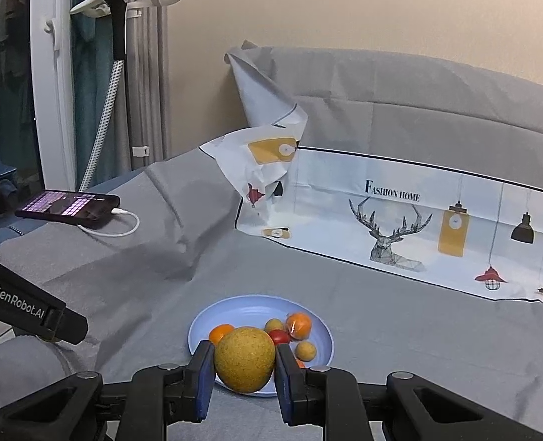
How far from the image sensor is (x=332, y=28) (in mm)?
903

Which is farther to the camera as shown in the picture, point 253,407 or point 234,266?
point 234,266

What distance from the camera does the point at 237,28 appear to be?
40.34 inches

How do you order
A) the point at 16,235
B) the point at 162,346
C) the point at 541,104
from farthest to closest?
the point at 541,104
the point at 162,346
the point at 16,235

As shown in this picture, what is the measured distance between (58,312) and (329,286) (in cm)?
55.6

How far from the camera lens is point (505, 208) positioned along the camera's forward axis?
69.5cm

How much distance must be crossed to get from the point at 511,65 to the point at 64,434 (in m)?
1.016

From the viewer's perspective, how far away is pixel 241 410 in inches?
15.38

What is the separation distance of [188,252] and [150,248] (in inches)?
3.60

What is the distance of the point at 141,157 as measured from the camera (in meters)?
1.011

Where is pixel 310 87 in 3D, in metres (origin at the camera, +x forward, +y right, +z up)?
(0.834, 0.094, 0.311)

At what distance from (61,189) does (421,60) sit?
1.155 meters

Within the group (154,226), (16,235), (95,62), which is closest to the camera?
(16,235)

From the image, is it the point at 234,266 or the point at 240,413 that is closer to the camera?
the point at 240,413

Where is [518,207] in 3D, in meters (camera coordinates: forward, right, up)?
(0.681, 0.535, 0.045)

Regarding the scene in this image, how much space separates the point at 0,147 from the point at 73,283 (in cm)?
209.0

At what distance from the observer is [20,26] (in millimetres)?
1110

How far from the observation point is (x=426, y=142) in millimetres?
753

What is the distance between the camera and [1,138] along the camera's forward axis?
5.872ft

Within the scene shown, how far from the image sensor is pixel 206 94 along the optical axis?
3.755ft

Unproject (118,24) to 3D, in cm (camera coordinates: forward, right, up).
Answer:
(79.6, -37.1, 50.9)

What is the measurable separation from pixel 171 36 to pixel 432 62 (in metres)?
0.839
